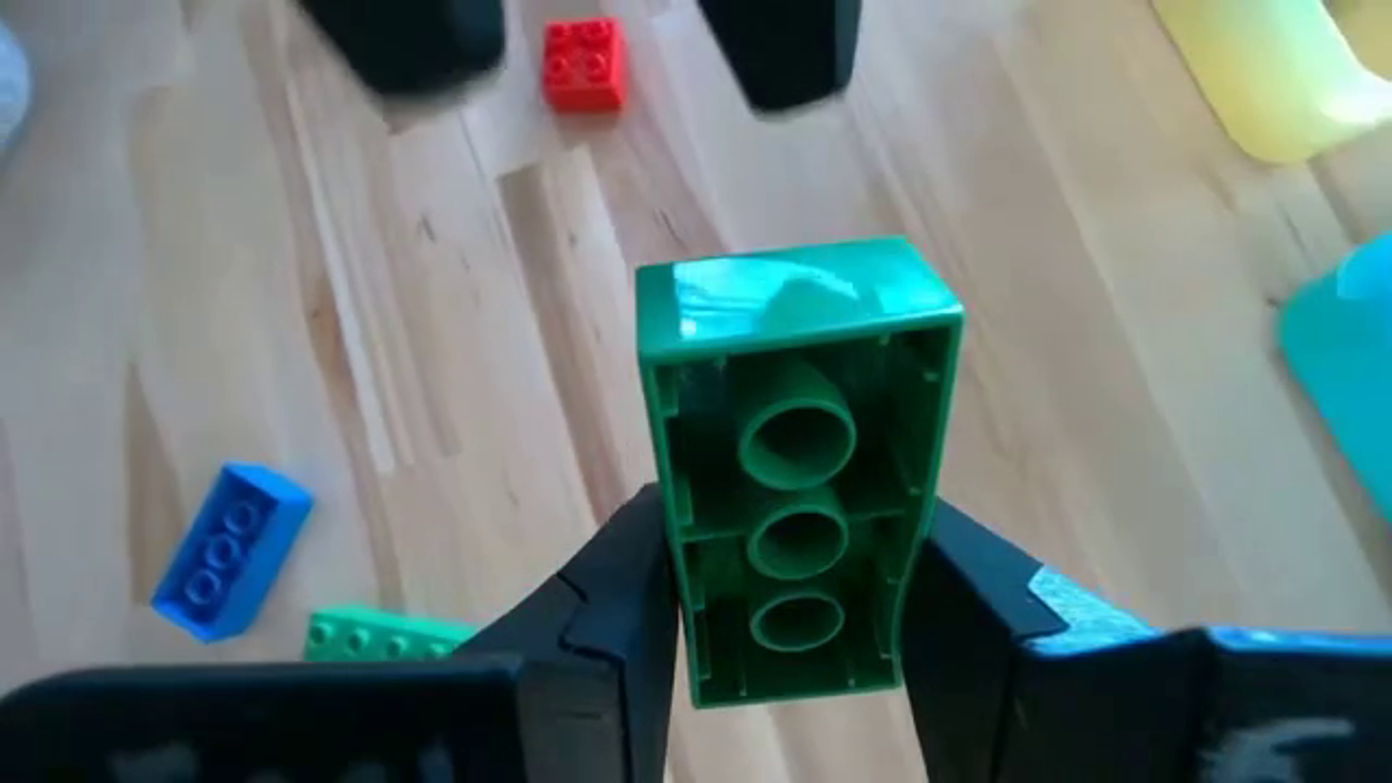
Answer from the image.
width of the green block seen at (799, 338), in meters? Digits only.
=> 0.031
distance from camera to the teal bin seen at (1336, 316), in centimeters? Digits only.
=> 23.2
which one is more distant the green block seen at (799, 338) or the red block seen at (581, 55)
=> red block
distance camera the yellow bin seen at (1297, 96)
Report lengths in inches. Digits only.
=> 9.3
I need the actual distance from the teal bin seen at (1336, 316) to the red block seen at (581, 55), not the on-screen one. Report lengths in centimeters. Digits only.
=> 29.8
